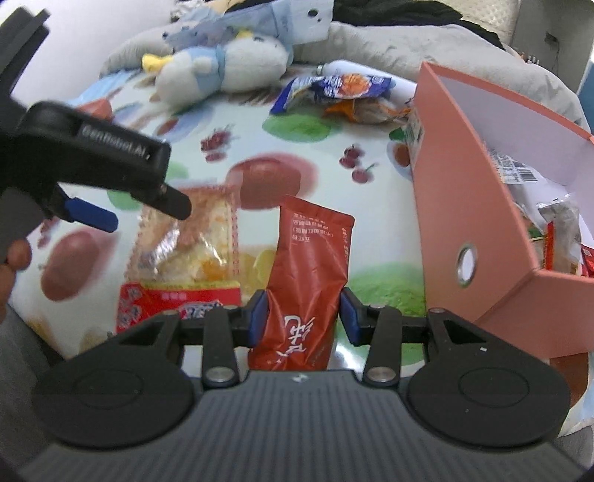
Q: Say which is nearer to the lens: the spot at pixel (318,184) or the spot at pixel (179,58). Tell me briefly.
A: The spot at pixel (318,184).
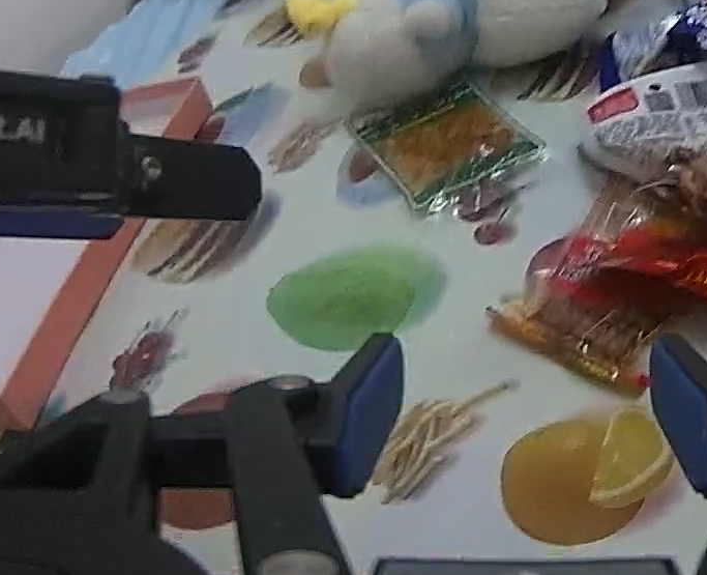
Q: Say which is nearer to the lens: the spot at pixel (404,90) or the spot at pixel (695,199). Tell me briefly.
A: The spot at pixel (695,199).
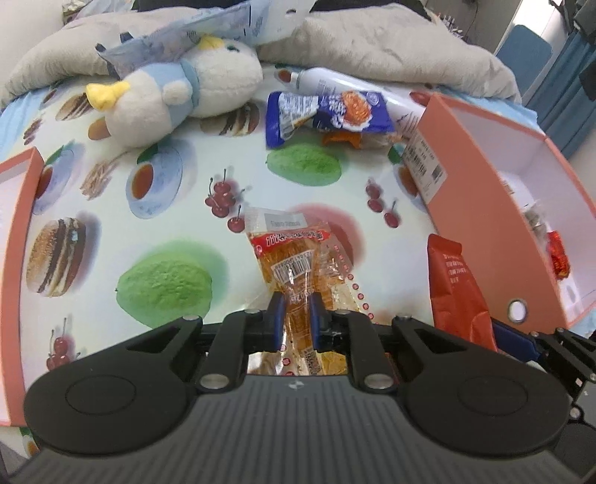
Q: Say which is nearer to the lens: the spot at pixel (92,125) or the spot at pixel (410,34). Tell me briefly.
A: The spot at pixel (92,125).
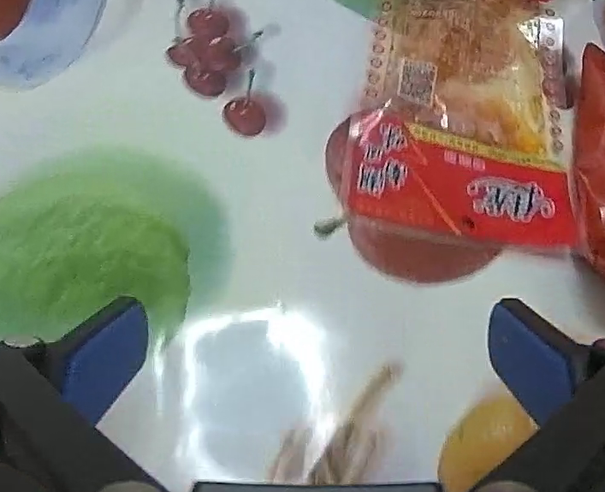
Q: Say which is nearer to the lens: the spot at pixel (598,410) or the spot at pixel (186,318). Tell me briefly.
A: The spot at pixel (598,410).
